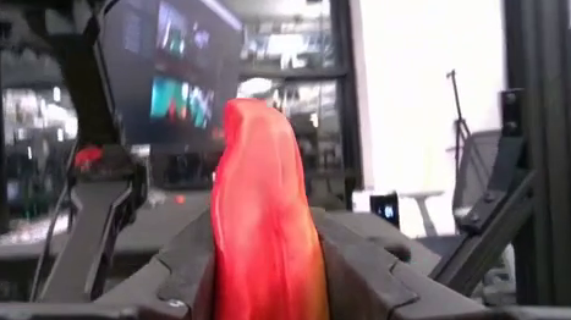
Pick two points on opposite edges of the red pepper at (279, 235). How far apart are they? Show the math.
True size ≈ 2.3 cm
Edges: (213, 235), (317, 235)
Size in pixels = 317 - 213 = 104 px
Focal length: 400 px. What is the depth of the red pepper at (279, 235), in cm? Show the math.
Distance from the camera = focal length × true size / size in pixels = 400 × 2.3 / 104 = 8.8 cm
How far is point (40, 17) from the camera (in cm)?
29.8
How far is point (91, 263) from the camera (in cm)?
33.9
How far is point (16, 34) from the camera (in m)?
0.657
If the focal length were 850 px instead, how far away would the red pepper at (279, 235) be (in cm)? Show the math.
Distance from the camera = focal length × true size / size in pixels = 850 × 2.3 / 104 = 18.8 cm
